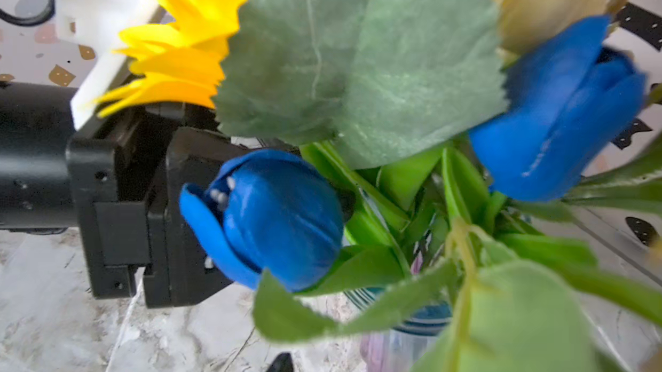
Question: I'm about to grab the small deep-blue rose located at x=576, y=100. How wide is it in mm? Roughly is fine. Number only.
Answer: 27

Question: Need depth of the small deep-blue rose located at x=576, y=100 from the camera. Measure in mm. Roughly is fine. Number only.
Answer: 75

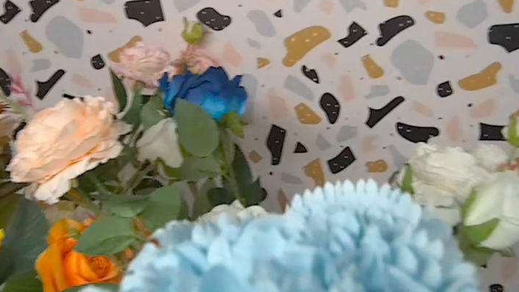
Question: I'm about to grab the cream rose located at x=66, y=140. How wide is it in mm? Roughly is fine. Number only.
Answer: 46

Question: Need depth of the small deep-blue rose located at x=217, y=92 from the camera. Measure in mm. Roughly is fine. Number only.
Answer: 448

